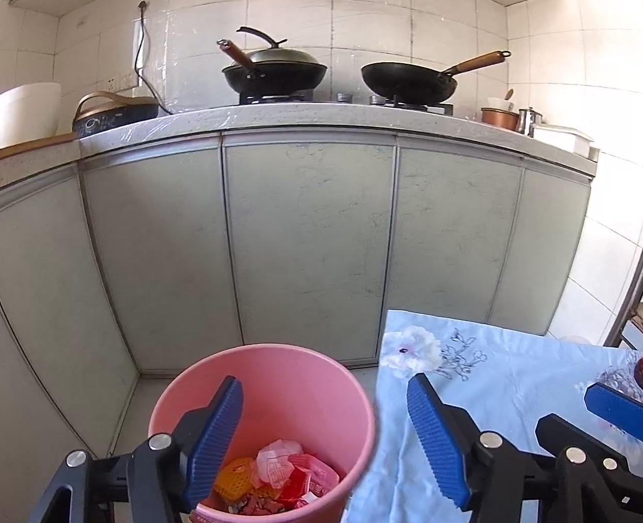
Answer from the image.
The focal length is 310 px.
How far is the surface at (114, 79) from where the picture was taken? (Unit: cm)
93 cm.

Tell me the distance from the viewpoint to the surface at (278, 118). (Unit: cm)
62 cm.

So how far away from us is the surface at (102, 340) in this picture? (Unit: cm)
67 cm.

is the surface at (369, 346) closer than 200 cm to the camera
Yes.

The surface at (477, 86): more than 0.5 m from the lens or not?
Yes.

